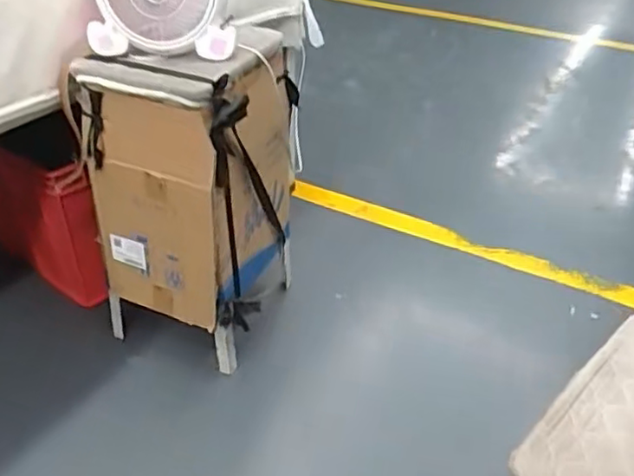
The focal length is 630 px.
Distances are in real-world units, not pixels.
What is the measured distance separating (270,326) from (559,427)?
2.853ft

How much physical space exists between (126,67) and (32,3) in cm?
16.5

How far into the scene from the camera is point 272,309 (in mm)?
1477

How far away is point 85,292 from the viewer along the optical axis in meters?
1.376

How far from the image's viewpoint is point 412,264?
174.7cm

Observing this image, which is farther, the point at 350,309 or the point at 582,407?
the point at 350,309

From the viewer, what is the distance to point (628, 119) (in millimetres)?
2562

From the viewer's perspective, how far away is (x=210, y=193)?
1.021m

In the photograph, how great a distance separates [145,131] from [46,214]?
396mm

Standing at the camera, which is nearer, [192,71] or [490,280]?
[192,71]

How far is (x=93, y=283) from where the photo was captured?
4.348 ft

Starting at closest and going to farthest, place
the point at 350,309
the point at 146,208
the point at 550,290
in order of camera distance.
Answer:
the point at 146,208 → the point at 350,309 → the point at 550,290

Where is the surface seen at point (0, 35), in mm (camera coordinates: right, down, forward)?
(-475, -303, 942)

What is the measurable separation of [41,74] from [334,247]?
101.7 cm

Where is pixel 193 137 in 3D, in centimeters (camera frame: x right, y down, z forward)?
(-19.1, -15.5, 97.2)

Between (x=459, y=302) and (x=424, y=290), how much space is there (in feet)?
0.323

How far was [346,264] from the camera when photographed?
6.016 ft

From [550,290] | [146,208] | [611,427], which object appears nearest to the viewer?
[611,427]

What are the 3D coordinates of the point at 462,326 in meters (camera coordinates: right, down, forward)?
(0.395, 0.240, 1.711)

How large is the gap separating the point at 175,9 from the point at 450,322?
1118mm

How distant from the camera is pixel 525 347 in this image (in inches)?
63.30

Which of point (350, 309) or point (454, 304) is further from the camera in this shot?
point (454, 304)

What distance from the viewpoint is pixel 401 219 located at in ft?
5.785
